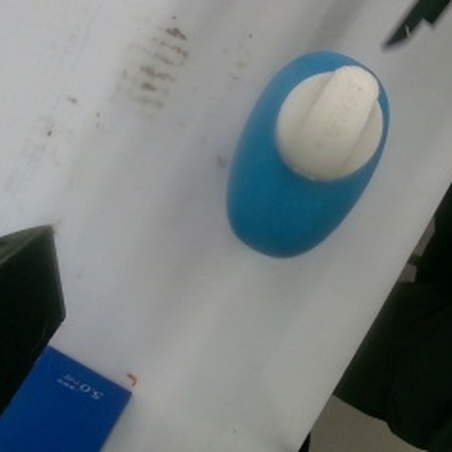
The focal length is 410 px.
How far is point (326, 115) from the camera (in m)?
0.121
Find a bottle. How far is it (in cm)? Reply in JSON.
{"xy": [302, 161], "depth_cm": 13.0}
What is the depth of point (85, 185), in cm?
32.2
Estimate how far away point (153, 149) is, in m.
0.318
